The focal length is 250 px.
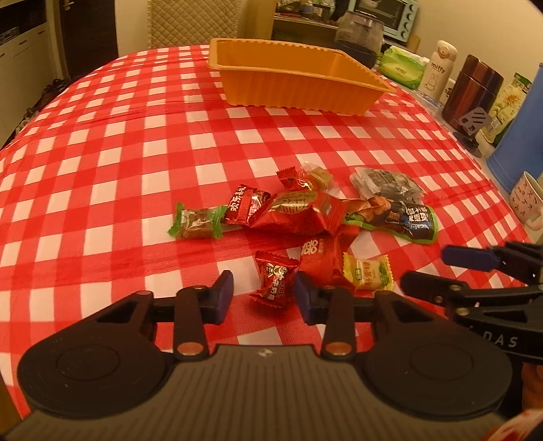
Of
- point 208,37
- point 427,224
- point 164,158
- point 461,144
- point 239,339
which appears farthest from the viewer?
point 208,37

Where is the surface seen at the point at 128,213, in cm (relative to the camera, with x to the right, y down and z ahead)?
(-11.9, -0.1, 19.9)

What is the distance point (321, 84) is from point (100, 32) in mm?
3023

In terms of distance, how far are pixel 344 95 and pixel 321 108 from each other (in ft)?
0.136

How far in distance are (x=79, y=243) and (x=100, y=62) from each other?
3.141 meters

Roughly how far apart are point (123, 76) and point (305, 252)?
1.545 feet

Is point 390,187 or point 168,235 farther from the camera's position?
point 390,187

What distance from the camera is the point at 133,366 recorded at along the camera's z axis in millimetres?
48

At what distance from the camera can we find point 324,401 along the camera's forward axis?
4.1 cm

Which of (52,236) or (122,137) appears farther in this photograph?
(122,137)

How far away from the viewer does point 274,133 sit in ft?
0.979

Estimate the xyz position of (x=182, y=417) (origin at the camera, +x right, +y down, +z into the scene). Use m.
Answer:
(-0.016, 0.040, 0.036)

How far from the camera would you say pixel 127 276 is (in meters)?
0.164

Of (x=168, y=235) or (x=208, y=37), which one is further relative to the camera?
(x=208, y=37)

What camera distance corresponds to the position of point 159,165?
24.0 cm

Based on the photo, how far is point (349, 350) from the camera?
0.190 feet

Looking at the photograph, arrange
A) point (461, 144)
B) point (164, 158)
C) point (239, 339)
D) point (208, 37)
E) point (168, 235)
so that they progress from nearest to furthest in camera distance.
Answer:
point (239, 339) < point (168, 235) < point (164, 158) < point (461, 144) < point (208, 37)

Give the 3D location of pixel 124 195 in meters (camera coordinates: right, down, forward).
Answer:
(-0.131, -0.018, 0.210)

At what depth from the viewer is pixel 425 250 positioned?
0.706 feet

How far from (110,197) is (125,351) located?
7.72 inches

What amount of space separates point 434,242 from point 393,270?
0.075m

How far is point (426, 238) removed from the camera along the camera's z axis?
215 mm

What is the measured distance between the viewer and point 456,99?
434 mm
